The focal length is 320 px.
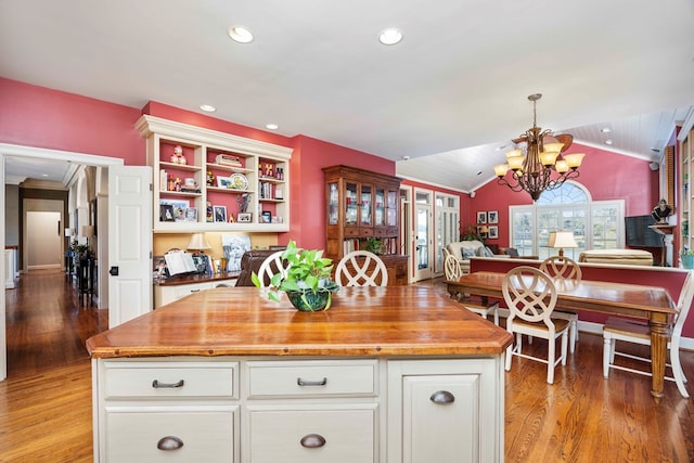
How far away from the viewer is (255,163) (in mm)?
4211

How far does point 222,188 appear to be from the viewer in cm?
399

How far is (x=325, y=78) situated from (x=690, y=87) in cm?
337

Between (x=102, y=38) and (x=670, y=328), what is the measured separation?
5.03 m

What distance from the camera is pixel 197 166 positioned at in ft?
12.3

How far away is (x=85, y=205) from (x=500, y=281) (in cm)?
798

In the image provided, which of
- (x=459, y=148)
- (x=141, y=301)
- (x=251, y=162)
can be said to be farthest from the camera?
(x=459, y=148)

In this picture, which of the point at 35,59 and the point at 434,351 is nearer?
the point at 434,351

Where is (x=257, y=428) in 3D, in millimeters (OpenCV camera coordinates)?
(-324, 714, 1167)

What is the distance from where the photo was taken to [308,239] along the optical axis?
15.0ft

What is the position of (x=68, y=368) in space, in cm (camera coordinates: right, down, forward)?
(-256, 126, 297)

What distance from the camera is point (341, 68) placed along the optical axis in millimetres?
2674

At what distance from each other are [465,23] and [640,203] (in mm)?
8341

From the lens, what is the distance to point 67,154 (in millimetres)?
3072

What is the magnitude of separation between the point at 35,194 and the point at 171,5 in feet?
35.8

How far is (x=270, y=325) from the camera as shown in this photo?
1.37 meters

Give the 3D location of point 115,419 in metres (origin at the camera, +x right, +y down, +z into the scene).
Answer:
(-0.83, 0.67, 1.16)

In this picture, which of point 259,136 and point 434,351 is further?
point 259,136

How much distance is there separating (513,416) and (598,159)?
8.49 meters

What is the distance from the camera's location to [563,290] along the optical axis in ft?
10.1

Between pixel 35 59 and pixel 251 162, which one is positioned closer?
pixel 35 59

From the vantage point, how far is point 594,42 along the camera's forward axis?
7.44ft

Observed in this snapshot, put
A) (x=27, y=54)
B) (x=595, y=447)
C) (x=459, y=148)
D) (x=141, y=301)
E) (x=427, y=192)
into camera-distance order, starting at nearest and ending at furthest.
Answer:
(x=595, y=447) → (x=27, y=54) → (x=141, y=301) → (x=459, y=148) → (x=427, y=192)
